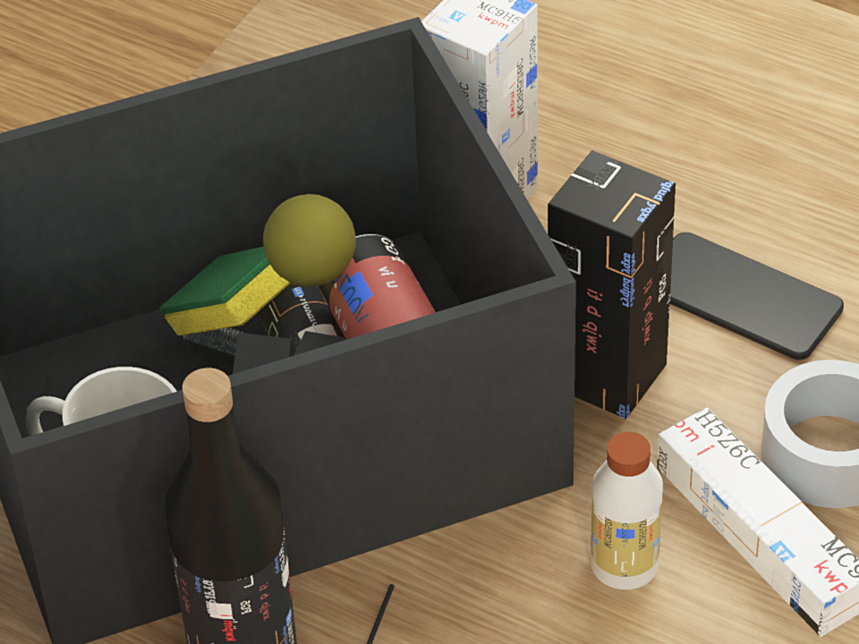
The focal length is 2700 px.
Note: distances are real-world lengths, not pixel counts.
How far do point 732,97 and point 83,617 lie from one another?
74.9cm

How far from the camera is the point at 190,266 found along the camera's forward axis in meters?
2.12

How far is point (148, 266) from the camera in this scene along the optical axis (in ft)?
6.89

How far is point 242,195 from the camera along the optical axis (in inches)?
82.08

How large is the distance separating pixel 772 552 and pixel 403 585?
266 millimetres

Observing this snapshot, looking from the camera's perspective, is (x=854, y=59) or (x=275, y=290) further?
(x=854, y=59)

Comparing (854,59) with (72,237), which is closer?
(72,237)

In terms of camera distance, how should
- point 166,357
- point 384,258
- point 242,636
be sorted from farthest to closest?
1. point 166,357
2. point 384,258
3. point 242,636

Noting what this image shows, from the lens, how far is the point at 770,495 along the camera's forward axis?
1.94m

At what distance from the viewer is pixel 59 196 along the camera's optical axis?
2015 millimetres

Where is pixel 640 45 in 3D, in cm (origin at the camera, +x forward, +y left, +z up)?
(233.8, -18.3, 24.0)

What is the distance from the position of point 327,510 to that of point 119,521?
15.8cm

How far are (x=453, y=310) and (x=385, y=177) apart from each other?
0.32 metres

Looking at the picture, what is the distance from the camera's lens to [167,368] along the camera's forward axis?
209.5 centimetres

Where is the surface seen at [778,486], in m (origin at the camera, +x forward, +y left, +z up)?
(1.949, -0.253, -0.119)

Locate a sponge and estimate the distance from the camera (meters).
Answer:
(224, 293), 1.969 meters

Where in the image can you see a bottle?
(226, 529)

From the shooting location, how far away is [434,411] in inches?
74.28

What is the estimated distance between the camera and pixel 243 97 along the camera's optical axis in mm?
2015
